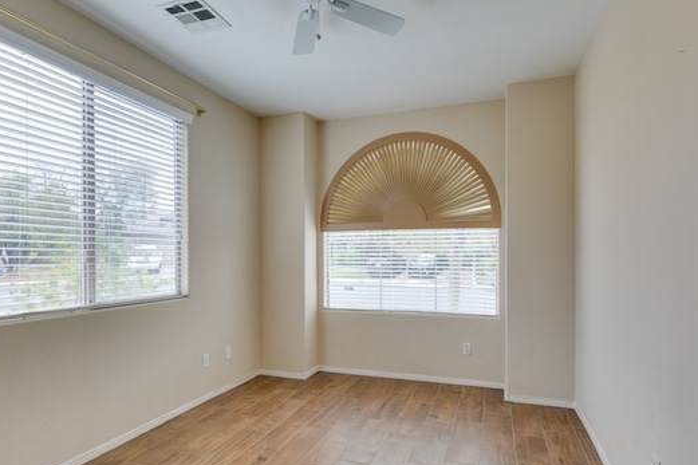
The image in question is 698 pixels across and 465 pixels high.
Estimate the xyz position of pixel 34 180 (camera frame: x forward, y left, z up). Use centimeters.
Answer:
(219, 174, 28)

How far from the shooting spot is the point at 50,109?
2.28m

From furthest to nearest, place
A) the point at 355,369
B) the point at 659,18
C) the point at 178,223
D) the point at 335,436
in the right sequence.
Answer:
the point at 355,369 > the point at 178,223 > the point at 335,436 > the point at 659,18

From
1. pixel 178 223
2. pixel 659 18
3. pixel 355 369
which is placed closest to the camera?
pixel 659 18

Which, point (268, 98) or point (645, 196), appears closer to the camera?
point (645, 196)

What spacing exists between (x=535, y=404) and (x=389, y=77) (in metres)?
3.04

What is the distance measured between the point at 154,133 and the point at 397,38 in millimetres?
1939

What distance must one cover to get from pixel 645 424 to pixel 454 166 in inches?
104

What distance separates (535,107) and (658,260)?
2.07m

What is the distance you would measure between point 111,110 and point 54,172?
1.99ft

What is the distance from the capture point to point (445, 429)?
259 centimetres

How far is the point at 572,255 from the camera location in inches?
115

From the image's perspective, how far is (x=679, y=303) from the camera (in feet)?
4.10

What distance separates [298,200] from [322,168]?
52cm

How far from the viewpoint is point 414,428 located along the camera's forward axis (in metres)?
2.63

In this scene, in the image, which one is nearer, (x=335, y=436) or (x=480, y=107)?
(x=335, y=436)

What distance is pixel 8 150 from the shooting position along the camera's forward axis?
208 cm

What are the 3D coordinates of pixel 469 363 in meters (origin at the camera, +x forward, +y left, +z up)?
(3.48, -1.21, -1.31)

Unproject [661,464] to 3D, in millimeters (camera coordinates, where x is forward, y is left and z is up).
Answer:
(1347, -1268, -940)

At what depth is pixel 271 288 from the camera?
159 inches

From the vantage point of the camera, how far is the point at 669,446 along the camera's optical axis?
129cm

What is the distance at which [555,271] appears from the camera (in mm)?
2975

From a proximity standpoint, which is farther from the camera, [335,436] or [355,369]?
[355,369]
